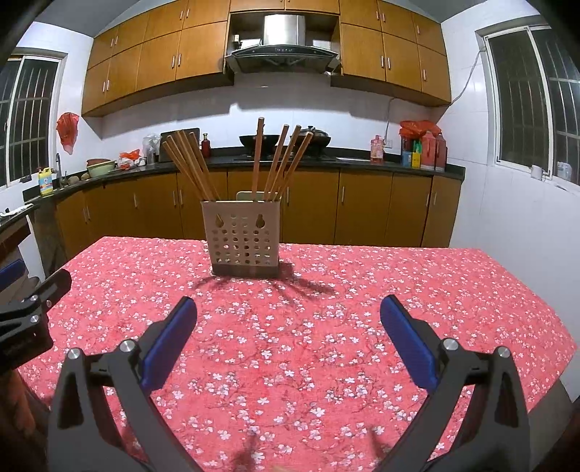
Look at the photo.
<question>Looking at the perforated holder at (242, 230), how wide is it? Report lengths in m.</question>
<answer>0.13</answer>
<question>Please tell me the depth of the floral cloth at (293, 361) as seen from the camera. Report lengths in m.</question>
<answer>0.23</answer>
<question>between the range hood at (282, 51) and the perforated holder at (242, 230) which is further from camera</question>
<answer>range hood</answer>
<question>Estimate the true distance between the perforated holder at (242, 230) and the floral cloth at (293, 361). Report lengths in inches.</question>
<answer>9</answer>
